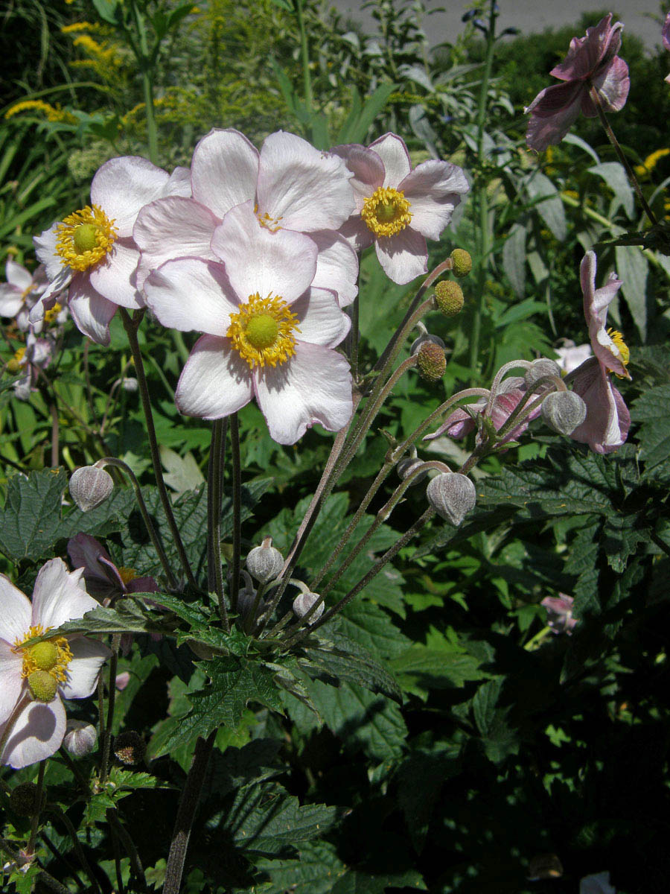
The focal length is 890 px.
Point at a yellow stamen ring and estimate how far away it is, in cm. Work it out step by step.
Location: (263, 331)
Edge pixels: (257, 292), (264, 366)
Size in the image = √((264 − 257)² + (366 − 292)²) = 74 px
Actual size ≈ 2.1 cm
Distance = focal length × actual size ÷ size in the image = 890 × 2.1 ÷ 74 = 25.3 cm
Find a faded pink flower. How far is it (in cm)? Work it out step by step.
Location: (597, 367)
Edge pixels: (591, 251), (604, 451)
Size in the image = √((604 − 591)² + (451 − 251)²) = 200 px
Actual size ≈ 6.4 cm
Distance = focal length × actual size ÷ size in the image = 890 × 6.4 ÷ 200 = 28.5 cm
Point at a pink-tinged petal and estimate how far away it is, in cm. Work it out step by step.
Location: (304, 392)
Edge pixels: (265, 419), (348, 365)
Size in the image = √((348 − 265)² + (419 − 365)²) = 99 px
Actual size ≈ 2.9 cm
Distance = focal length × actual size ÷ size in the image = 890 × 2.9 ÷ 99 = 26.1 cm
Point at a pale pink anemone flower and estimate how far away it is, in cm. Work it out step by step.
Location: (257, 329)
Edge pixels: (213, 238), (329, 429)
Size in the image = √((329 − 213)² + (429 − 238)²) = 223 px
Actual size ≈ 6.4 cm
Distance = focal length × actual size ÷ size in the image = 890 × 6.4 ÷ 223 = 25.5 cm
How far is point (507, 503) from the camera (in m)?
0.350
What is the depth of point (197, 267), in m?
0.249
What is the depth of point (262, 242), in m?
0.253
